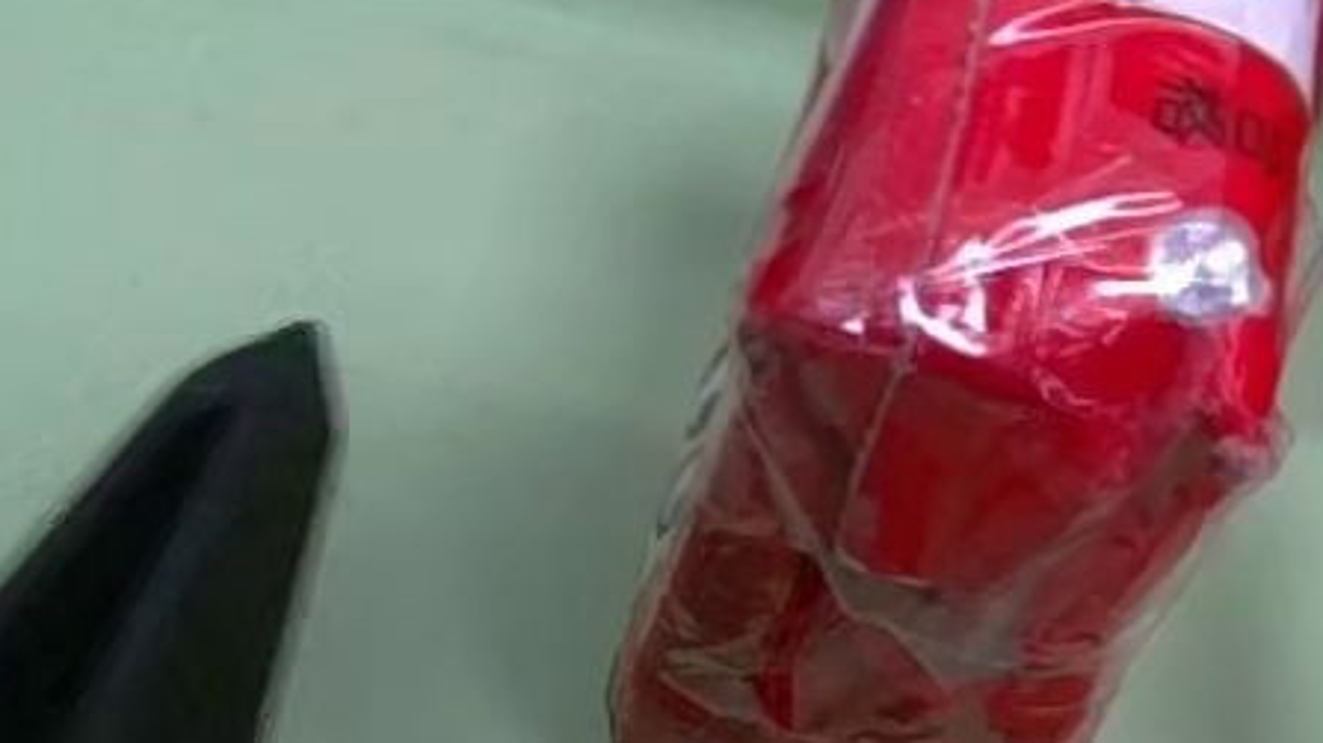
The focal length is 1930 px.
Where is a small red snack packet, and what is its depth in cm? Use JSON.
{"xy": [987, 427], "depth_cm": 9.1}
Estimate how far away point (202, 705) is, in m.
0.095
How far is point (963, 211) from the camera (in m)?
0.091
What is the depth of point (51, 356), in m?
0.187
